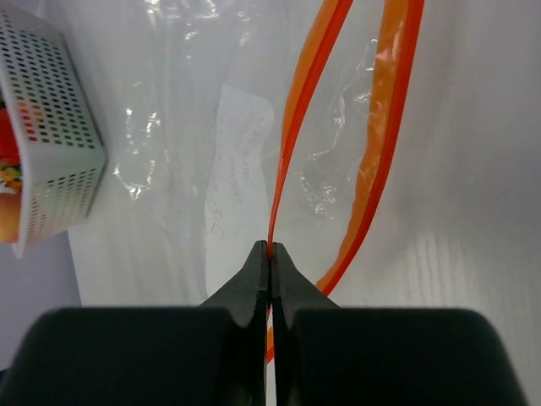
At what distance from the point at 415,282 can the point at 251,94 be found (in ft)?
0.552

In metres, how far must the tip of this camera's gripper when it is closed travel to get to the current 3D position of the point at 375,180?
0.071

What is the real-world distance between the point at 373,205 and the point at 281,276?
0.097m

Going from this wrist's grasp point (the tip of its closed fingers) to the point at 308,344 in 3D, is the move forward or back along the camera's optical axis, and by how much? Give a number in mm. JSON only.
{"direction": "back", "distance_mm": 116}

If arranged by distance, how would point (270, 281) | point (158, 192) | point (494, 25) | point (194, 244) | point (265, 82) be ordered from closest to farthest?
point (270, 281), point (494, 25), point (265, 82), point (194, 244), point (158, 192)

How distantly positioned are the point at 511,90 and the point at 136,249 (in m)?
0.425

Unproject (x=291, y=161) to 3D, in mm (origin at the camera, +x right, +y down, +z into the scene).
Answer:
(12, -30, 223)

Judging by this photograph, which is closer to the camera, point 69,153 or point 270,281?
point 270,281

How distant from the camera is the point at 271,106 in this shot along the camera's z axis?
231 millimetres

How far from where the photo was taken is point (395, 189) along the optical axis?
0.177 meters

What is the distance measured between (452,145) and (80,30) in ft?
1.739

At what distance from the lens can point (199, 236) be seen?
322 mm

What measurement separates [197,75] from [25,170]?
23.7 cm

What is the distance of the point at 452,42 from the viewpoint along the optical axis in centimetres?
14.8

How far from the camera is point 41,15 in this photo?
58.5 centimetres

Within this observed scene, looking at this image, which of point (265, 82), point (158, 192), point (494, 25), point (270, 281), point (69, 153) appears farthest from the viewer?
point (69, 153)

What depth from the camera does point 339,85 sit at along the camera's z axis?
19.1cm

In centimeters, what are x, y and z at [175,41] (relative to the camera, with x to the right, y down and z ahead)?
(-9.2, -15.3, 30.5)

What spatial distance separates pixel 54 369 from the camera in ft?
0.100

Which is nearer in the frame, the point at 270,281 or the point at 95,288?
the point at 270,281

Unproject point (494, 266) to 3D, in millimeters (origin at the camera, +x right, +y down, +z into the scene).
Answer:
(100, 27, 149)

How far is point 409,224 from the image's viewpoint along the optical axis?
0.174 m

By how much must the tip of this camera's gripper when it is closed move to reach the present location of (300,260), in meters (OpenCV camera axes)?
(0.020, 0.019, 0.083)

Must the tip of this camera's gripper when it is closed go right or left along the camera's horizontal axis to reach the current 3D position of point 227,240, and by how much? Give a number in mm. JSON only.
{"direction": "left", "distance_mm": 38}

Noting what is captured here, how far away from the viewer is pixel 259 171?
24.9cm

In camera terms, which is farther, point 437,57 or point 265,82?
point 265,82

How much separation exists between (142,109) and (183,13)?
0.400ft
